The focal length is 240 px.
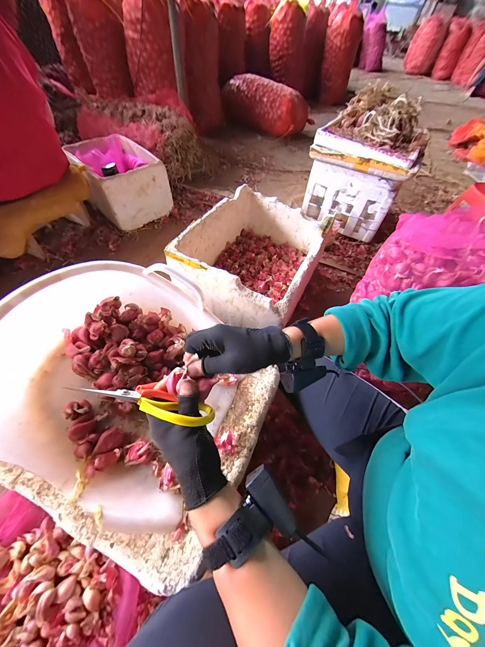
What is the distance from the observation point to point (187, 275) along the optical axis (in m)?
0.78

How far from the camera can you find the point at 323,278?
3.751ft

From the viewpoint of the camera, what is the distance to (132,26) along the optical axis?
1.29 metres

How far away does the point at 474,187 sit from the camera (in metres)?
1.24

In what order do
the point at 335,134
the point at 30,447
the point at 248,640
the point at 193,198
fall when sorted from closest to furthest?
the point at 248,640, the point at 30,447, the point at 335,134, the point at 193,198

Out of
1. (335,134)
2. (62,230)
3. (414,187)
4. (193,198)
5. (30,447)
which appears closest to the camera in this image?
(30,447)

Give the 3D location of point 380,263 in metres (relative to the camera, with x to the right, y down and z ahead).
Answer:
(0.343, -0.150, 0.592)

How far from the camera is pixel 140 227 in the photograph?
124.5 centimetres

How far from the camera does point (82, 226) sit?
1.23 m

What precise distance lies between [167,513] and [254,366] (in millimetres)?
277

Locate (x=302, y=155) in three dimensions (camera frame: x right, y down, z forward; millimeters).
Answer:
(489, -1359, 1925)

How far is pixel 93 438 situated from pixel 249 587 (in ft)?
1.11

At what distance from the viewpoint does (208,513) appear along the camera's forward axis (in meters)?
0.25

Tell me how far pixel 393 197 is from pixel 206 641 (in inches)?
55.49

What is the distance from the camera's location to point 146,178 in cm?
113.6

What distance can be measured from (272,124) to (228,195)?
1147 millimetres

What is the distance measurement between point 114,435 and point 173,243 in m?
0.58

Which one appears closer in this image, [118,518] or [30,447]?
[118,518]

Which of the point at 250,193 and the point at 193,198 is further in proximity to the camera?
the point at 193,198

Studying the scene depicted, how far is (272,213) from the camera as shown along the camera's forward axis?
43.13 inches

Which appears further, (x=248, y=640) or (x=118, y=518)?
(x=118, y=518)

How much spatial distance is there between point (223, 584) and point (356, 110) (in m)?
1.73

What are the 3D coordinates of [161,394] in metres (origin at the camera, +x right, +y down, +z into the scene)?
(-0.106, 0.093, 0.309)
